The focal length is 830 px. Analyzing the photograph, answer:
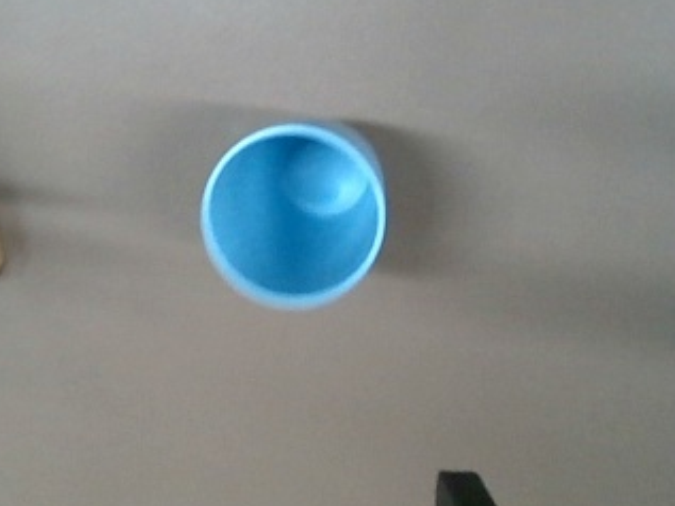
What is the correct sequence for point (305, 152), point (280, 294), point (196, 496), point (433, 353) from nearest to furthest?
point (280, 294)
point (305, 152)
point (433, 353)
point (196, 496)

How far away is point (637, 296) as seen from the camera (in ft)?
1.482

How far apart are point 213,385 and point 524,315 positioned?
18.4cm

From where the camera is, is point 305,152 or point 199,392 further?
point 199,392

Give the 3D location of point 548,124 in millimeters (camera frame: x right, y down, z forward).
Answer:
(106, -66, 431)

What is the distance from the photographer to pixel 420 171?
446 mm

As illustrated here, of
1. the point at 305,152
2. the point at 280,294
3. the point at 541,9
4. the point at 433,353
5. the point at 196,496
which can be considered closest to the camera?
the point at 280,294

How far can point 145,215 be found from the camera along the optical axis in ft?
1.542

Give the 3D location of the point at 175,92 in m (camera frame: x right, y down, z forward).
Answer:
(-0.090, -0.089, 0.447)

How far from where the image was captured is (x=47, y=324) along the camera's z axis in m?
0.498

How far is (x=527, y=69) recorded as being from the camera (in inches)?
16.71

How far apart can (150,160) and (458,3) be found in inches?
7.40

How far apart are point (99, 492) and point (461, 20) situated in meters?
0.365

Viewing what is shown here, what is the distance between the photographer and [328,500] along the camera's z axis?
0.509 metres

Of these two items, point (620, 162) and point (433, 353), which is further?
point (433, 353)

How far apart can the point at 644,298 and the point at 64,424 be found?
34.9 cm

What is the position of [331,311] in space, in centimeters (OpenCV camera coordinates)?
(-0.5, 3.3, 47.4)

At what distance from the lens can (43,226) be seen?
480mm

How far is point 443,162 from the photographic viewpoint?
1.452 feet

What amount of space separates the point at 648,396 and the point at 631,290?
0.200ft

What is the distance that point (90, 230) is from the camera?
47.7 centimetres

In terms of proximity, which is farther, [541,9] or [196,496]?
[196,496]

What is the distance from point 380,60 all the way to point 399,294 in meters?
0.129
